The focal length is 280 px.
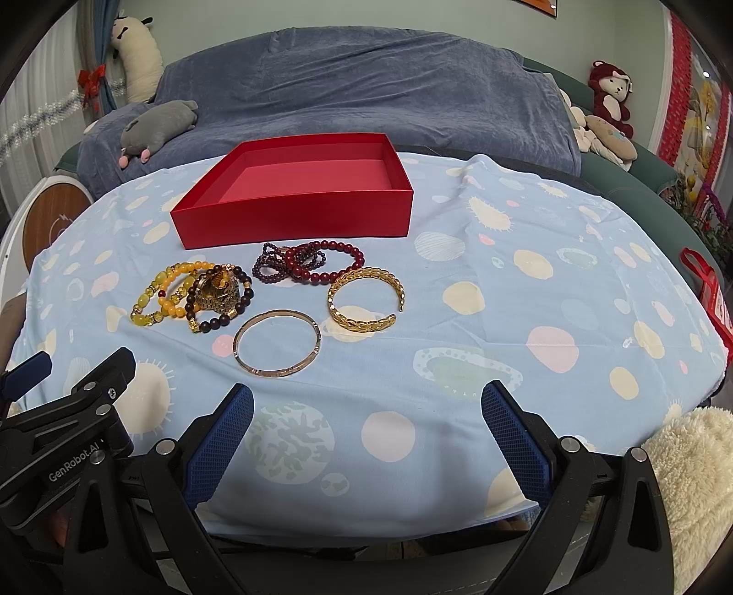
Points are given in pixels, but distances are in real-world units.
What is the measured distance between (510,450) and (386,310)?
0.140m

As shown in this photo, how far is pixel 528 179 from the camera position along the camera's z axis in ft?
1.416

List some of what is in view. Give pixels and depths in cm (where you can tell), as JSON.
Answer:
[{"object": "polished metal bangle", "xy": [277, 343]}, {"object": "textured gold cuff", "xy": [367, 298], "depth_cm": 21.6}, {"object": "matt red paper box", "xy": [298, 220], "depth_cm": 24.9}]

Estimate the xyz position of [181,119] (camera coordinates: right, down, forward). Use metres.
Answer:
(-0.859, -0.871, 0.877)

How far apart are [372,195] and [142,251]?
0.282 metres

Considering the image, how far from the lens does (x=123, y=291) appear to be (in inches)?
8.53

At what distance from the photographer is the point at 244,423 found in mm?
100

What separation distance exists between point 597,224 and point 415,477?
472mm

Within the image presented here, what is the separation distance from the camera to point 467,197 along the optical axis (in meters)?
0.321

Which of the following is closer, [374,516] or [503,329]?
[374,516]

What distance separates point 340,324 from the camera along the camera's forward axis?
19.8 cm

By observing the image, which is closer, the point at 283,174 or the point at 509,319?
the point at 509,319

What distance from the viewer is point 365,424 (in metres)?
0.149

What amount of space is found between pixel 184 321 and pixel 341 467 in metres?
0.166

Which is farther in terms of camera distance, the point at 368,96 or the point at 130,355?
the point at 368,96

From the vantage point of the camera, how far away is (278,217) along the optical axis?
0.245 meters

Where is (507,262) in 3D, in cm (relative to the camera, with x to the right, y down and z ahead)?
(13.6, -4.5, 25.2)

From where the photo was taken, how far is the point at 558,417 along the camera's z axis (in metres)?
0.146
